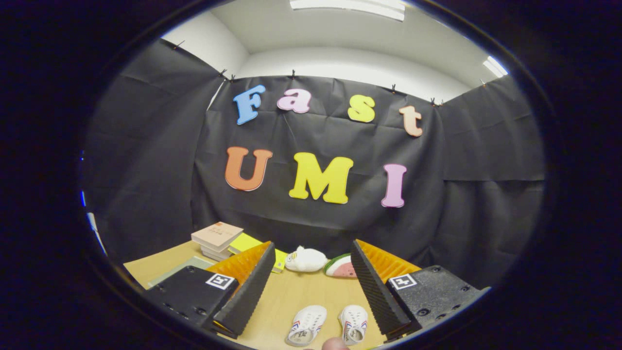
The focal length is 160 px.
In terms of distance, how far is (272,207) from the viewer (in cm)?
87.8

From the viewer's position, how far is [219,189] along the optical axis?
928 millimetres

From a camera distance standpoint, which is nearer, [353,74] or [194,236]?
[194,236]

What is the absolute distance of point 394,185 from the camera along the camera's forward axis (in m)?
0.82

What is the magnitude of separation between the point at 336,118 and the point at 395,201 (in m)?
0.68

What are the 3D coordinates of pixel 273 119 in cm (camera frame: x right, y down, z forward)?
(-28.5, -45.4, 96.3)

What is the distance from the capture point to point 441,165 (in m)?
0.78

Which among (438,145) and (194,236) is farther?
(438,145)

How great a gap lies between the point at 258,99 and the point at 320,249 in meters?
1.27

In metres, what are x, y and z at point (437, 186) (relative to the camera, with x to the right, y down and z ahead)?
(0.783, 0.059, 0.777)

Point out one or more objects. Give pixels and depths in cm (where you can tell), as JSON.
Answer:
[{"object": "counter", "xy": [296, 296]}, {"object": "white plush toy", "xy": [305, 259], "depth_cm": 56.8}]

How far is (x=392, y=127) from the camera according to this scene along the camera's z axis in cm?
86.1

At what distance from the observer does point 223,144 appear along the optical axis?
0.99m

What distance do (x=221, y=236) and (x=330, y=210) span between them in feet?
1.92

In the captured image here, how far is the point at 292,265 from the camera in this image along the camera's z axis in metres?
0.56

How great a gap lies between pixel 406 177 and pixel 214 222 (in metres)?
1.34

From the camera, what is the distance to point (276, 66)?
1057mm

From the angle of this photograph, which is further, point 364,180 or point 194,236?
point 364,180
